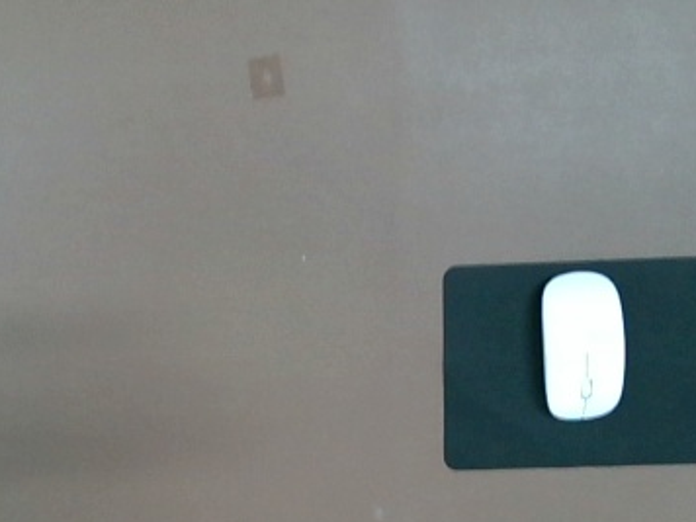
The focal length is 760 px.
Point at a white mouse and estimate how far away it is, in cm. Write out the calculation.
Pixel: (583, 321)
Edges: (583, 272), (583, 419)
Apparent span = 419 - 272 = 147 px
Physical span ≈ 11.1 cm
Distance = focal length * physical span / apparent span = 760 * 11.1 / 147 = 57.4 cm
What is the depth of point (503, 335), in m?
0.576
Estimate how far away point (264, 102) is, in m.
0.559
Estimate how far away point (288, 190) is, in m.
0.568
